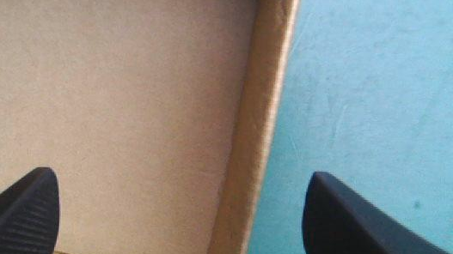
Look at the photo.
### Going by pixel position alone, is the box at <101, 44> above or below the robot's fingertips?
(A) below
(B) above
B

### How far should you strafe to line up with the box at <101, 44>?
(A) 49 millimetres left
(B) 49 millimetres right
A

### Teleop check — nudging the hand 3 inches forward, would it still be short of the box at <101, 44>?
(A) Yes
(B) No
A

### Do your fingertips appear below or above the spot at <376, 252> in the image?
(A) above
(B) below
A

